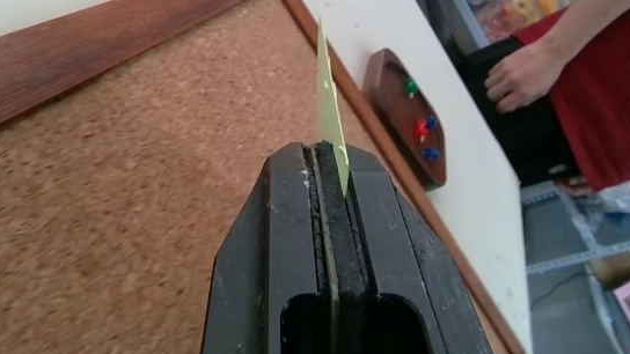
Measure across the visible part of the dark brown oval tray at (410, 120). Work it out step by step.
Actual size ~ 10.3 cm
Edges: (369, 57), (446, 176)
Size in the image = sqrt((446 - 369)**2 + (176 - 57)**2) = 142 px
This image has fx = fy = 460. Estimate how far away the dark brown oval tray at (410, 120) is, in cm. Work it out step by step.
Depth = focal length * actual size / size in the image = 460 * 10.3 / 142 = 33.4 cm
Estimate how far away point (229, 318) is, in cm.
5.8
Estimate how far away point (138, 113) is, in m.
0.138
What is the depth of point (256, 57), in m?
0.201
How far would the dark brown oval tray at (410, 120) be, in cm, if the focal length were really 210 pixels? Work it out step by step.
Depth = focal length * actual size / size in the image = 210 * 10.3 / 142 = 15.2 cm
